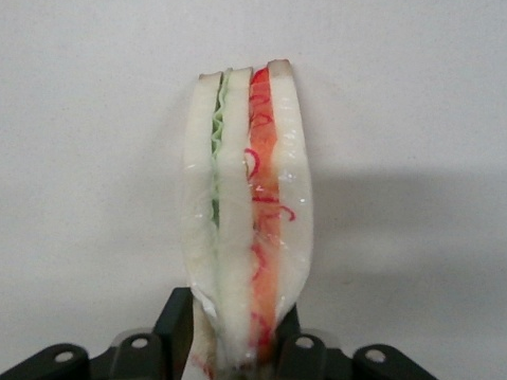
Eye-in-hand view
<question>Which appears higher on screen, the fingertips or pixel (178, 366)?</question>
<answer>the fingertips</answer>
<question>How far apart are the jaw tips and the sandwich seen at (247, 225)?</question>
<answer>1.6 inches</answer>
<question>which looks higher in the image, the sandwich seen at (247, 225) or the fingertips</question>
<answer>the sandwich seen at (247, 225)</answer>
